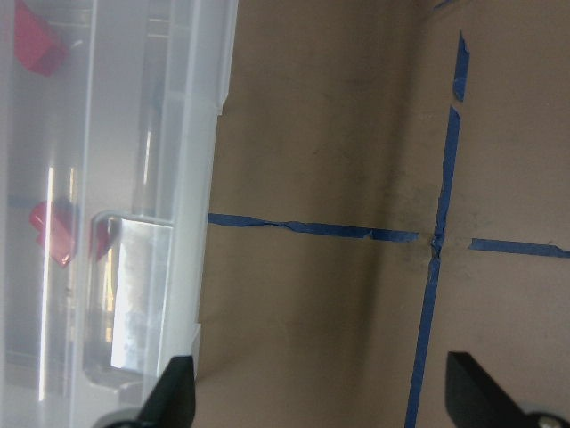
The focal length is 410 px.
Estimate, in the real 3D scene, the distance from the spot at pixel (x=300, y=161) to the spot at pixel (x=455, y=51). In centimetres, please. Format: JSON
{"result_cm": 15.6}
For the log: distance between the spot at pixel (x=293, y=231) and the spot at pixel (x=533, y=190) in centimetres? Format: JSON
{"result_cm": 20.9}
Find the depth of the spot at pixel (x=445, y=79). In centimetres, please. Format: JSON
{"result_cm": 34.1}
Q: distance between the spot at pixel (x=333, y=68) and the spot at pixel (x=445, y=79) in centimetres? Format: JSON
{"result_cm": 9.3}
